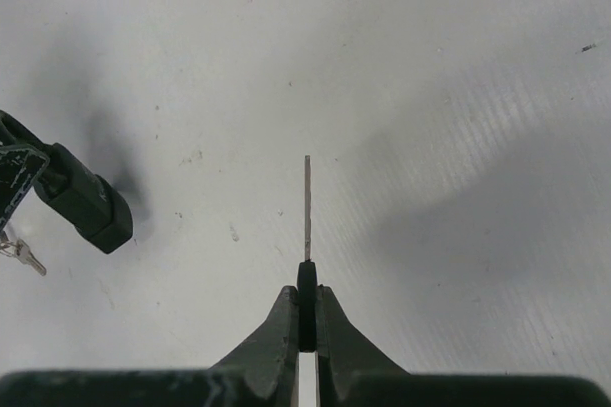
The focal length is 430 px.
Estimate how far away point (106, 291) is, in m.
0.322
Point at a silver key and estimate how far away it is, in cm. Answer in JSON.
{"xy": [25, 256], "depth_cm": 37.2}
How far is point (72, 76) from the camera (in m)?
0.274
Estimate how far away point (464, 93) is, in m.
0.160
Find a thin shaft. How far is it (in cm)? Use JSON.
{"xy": [308, 226], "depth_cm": 21.2}
